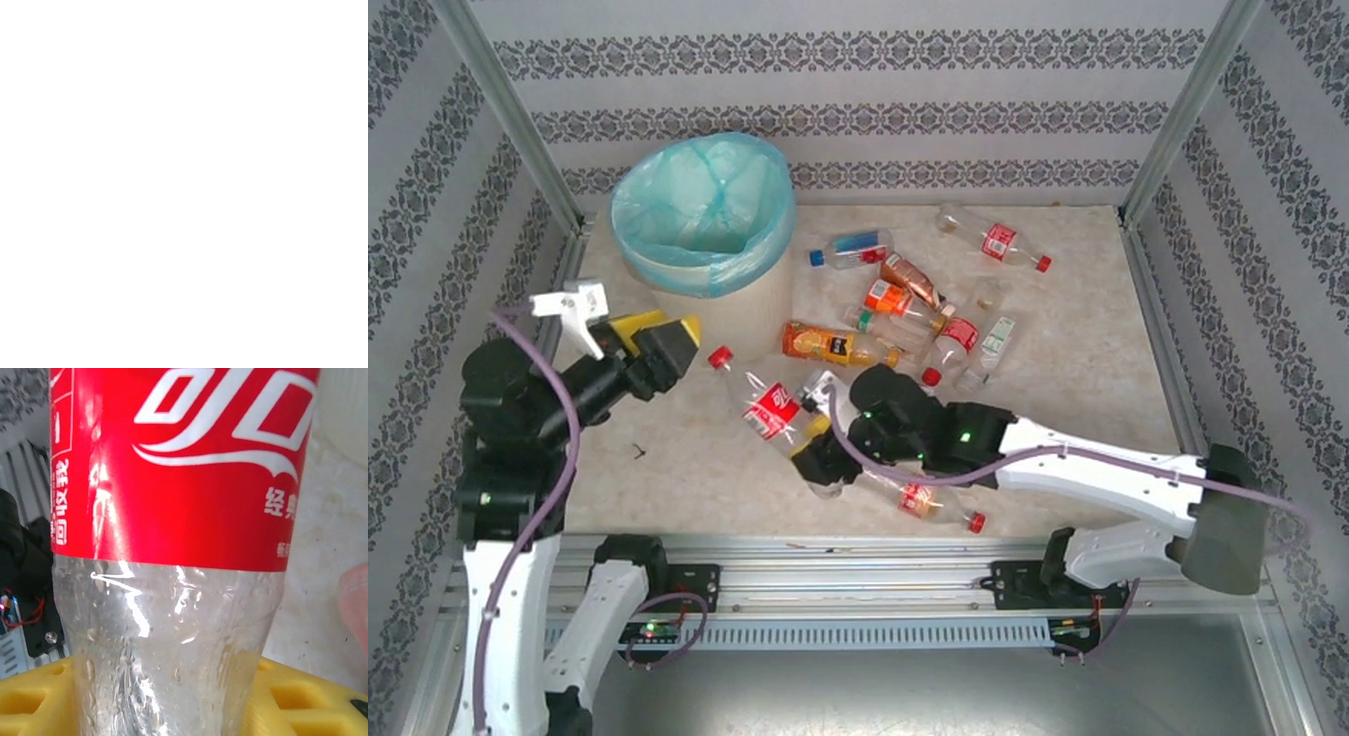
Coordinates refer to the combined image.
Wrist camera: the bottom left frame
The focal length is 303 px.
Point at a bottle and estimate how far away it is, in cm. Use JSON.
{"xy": [175, 521], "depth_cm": 5.5}
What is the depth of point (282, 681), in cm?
7.2
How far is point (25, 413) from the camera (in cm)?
53.8
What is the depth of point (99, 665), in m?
0.07
